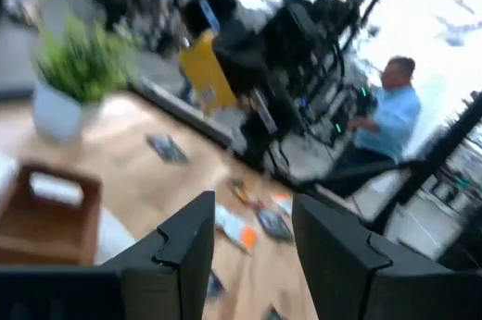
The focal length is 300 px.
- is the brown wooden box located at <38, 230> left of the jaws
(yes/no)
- Yes
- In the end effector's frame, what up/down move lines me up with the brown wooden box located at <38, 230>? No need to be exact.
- Shift 4in down.
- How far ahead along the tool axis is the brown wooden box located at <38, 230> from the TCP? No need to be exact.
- Close to 5in.
